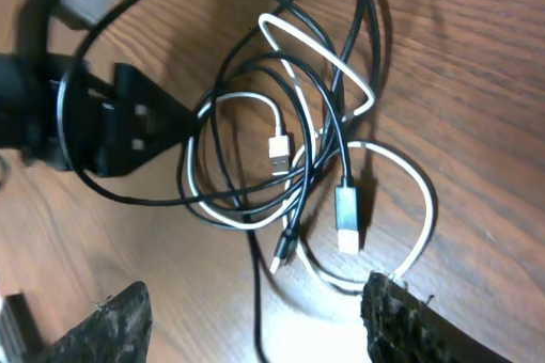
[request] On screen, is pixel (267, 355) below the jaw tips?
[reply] Yes.
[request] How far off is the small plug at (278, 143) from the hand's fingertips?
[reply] Looks like 0.161 metres.
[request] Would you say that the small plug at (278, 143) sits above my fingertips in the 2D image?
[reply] Yes.
